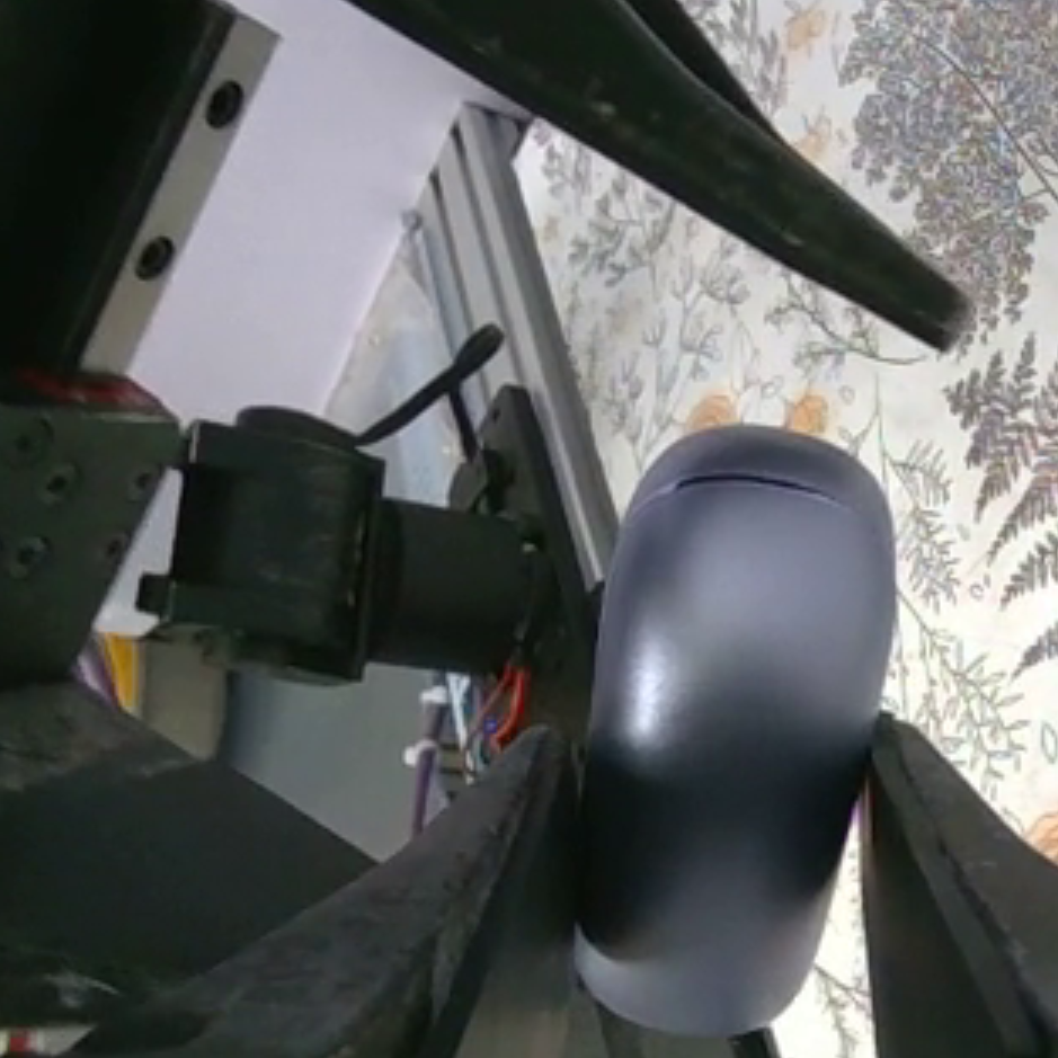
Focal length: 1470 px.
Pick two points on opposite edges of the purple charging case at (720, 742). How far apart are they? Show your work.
Real span ≈ 5.9 cm
Edge pixels: (657, 1027), (789, 434)
Span in pixels = √((789 - 657)² + (1027 - 434)²) = 608 px
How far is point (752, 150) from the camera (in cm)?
13.2
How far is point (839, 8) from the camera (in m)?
0.464
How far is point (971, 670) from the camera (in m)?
0.362
